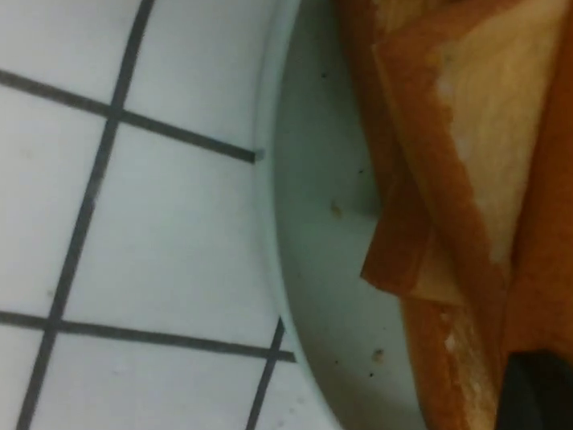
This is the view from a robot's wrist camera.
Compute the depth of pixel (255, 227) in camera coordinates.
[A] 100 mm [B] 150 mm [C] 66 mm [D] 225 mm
B
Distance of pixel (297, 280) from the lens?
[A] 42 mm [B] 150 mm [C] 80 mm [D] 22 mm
B
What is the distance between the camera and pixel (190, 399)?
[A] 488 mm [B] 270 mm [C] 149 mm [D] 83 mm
C
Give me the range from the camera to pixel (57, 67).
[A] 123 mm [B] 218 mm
A
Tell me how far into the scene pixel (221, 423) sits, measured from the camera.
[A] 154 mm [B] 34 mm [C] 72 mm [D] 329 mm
A
